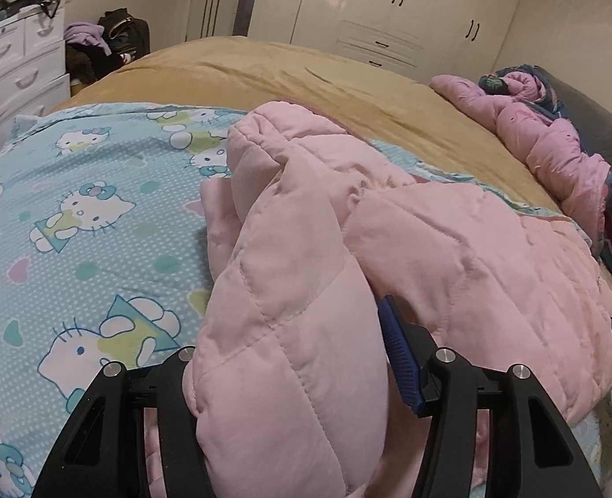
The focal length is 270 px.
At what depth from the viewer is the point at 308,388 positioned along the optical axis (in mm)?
68

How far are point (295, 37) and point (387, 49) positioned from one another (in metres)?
0.841

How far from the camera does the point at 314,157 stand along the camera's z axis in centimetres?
16.4

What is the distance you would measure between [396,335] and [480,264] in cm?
6.1

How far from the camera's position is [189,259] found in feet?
0.713

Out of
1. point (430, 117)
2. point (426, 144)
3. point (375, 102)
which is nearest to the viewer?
point (426, 144)

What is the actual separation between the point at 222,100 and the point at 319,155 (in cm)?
40.4

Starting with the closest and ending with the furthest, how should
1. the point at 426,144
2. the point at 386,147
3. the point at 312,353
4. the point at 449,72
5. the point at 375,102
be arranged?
the point at 312,353, the point at 386,147, the point at 426,144, the point at 375,102, the point at 449,72

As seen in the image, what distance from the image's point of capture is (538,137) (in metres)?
0.707

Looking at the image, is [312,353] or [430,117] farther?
[430,117]

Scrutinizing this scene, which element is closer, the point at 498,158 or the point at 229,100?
the point at 229,100

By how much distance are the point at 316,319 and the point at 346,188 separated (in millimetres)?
86

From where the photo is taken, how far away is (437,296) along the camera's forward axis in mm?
109

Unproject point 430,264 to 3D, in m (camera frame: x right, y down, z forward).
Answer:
(0.057, 0.007, 0.115)

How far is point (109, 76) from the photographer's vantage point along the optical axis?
1.629 feet

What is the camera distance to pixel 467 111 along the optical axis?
43.53 inches

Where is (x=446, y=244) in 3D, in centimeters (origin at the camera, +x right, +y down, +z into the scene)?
(6.8, -0.2, 11.9)

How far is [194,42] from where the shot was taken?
0.871m

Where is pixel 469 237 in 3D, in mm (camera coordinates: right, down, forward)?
(85, -6, 123)

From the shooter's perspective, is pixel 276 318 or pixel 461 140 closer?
pixel 276 318

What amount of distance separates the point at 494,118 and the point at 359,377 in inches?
57.16

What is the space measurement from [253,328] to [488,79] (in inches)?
66.78

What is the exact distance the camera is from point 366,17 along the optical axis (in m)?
1.679
